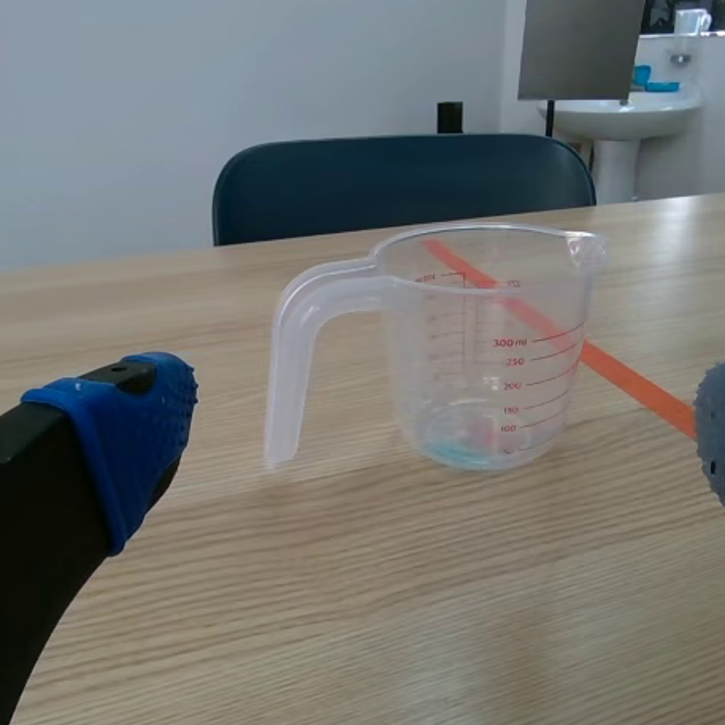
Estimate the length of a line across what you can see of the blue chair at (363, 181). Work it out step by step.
Actual span ≈ 42.2 cm
Endpoints: (213, 198), (579, 158)
Span in the image = √((579 − 213)² + (198 − 158)²) = 368 px
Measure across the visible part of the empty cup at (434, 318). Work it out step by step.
Actual span ≈ 10.1 cm
Endpoints: (432, 458), (436, 225)
Span in the image = √((436 − 432)² + (458 − 225)²) = 233 px
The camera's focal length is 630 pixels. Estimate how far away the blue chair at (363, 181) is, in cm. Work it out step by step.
Distance from the camera = focal length × actual span / span in the image = 630 × 42.2 / 368 = 72.2 cm
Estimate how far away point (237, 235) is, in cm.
65.1
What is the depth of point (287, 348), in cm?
24.3
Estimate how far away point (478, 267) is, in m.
0.279
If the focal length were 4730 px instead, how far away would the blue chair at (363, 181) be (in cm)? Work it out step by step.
Distance from the camera = focal length × actual span / span in the image = 4730 × 42.2 / 368 = 542.4 cm
